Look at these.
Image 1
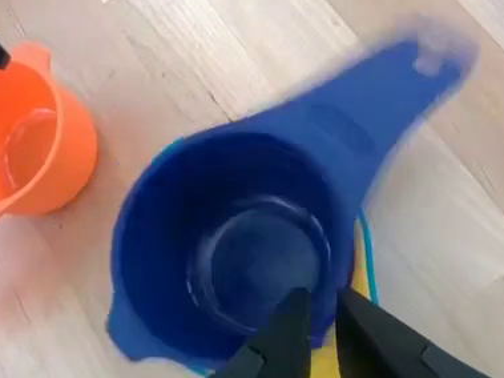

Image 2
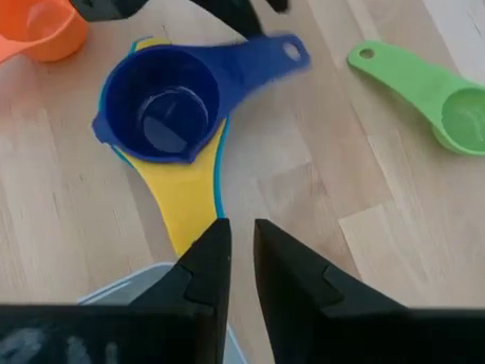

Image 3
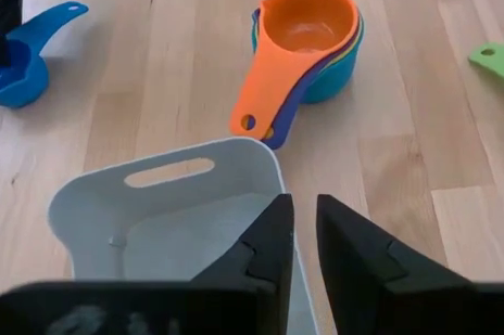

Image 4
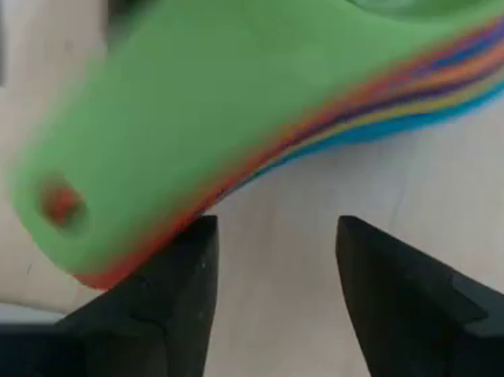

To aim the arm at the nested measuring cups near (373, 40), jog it 0.014 m to the right and 0.050 m up.
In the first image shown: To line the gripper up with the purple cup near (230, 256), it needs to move 0.033 m to the left.
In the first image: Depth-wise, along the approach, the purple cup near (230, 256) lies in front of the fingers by 0.058 m.
